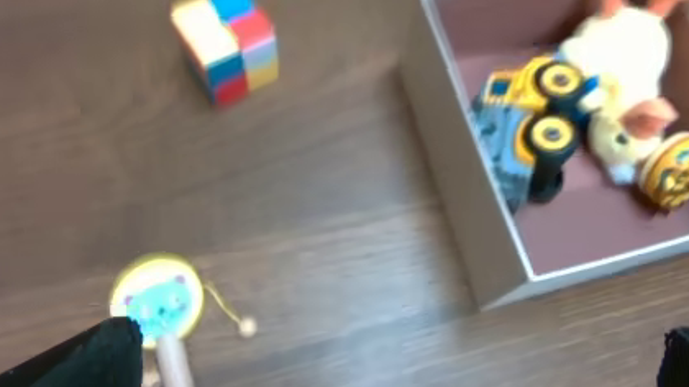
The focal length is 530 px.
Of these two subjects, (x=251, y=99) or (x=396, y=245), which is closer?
(x=396, y=245)

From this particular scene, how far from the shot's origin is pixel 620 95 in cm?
34.1

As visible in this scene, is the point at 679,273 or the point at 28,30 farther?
the point at 28,30

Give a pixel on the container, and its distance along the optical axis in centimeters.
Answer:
[453, 171], 32.1 centimeters

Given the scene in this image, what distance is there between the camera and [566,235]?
35.4 centimetres

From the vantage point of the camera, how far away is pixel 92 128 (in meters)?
0.37

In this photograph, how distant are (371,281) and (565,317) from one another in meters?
0.13

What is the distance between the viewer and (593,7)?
359 mm

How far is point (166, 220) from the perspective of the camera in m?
0.35

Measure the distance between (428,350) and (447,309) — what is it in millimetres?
27

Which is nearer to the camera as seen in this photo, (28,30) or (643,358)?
(643,358)

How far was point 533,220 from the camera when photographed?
0.36 metres

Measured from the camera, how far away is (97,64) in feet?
1.27

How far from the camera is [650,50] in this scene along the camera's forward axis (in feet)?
1.09

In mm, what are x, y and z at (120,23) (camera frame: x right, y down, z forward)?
(-163, -125, 400)

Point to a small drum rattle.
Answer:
(159, 302)

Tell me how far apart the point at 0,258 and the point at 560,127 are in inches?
13.41

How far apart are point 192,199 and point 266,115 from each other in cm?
7.6

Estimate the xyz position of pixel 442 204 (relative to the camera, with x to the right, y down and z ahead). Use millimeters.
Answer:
(67, 7, 359)
